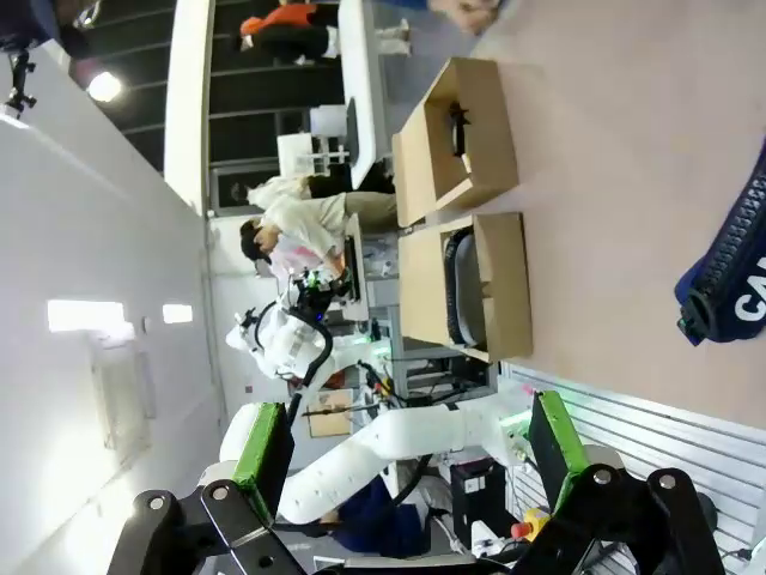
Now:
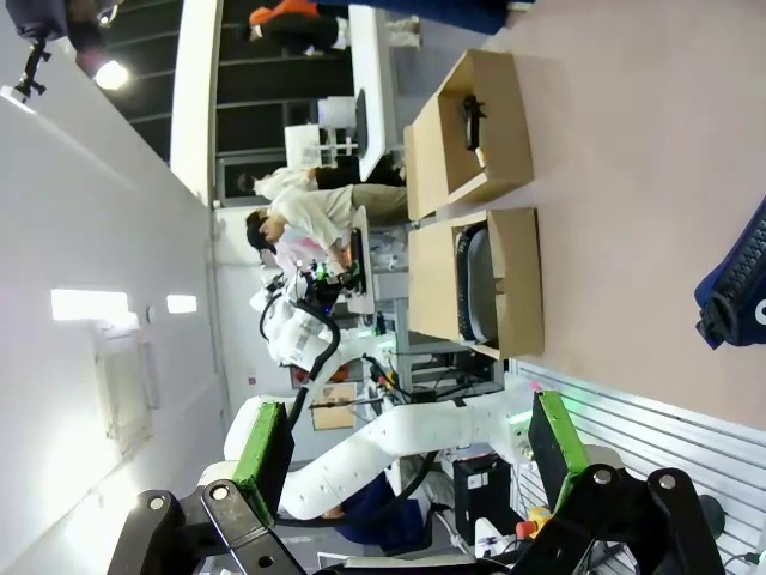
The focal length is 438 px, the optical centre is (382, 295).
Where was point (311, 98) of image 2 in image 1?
[303, 107]
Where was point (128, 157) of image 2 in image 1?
[122, 168]
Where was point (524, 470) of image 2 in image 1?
[518, 472]
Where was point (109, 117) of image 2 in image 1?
[103, 129]
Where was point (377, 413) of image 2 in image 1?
[372, 419]
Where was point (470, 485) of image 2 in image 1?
[468, 489]
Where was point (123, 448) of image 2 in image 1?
[121, 458]
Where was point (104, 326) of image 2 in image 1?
[101, 336]
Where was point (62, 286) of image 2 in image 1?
[59, 297]
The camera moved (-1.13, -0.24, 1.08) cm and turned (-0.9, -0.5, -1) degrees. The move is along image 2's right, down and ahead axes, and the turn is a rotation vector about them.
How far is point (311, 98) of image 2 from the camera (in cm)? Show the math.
Match in image 1: (303, 107)
Lens distortion: too large to triangulate
Estimated depth ≈ 615.8 cm
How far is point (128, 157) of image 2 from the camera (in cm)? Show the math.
Match in image 1: (122, 168)
Lens distortion: too large to triangulate
Estimated depth ≈ 320.4 cm
